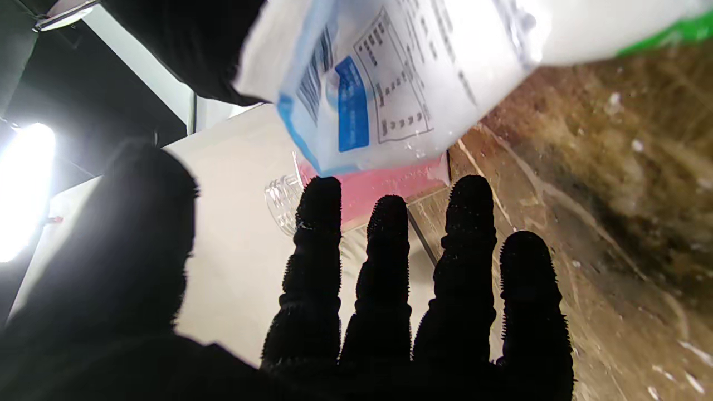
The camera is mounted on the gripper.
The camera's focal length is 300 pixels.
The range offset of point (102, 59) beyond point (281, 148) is 1867mm.
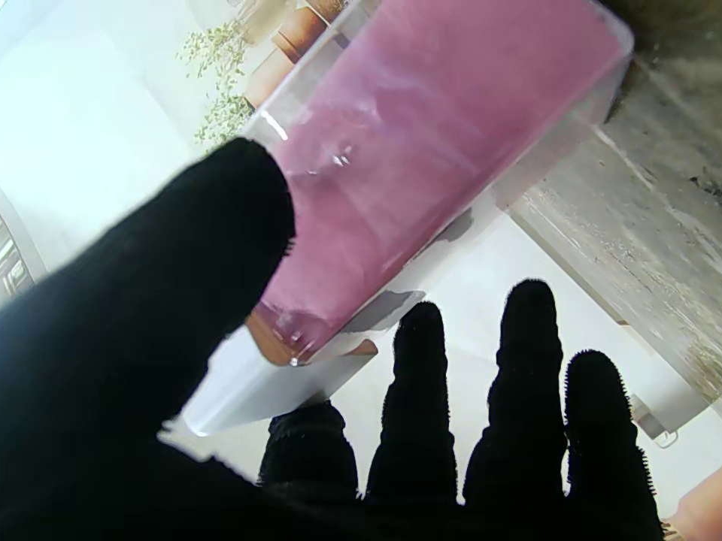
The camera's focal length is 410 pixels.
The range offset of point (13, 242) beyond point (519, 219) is 329mm.
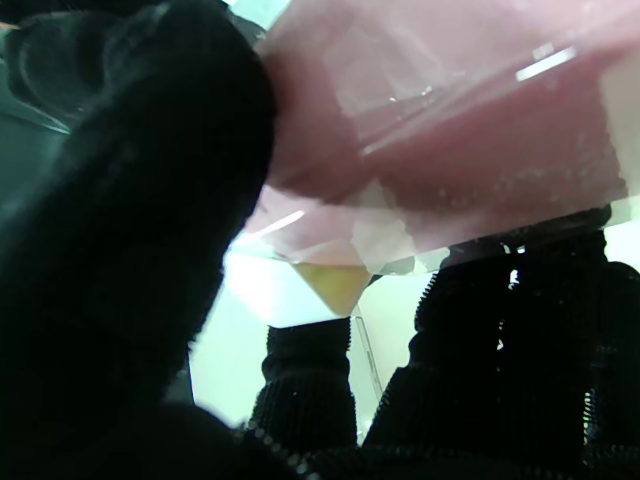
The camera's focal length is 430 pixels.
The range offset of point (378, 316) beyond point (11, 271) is 726mm.
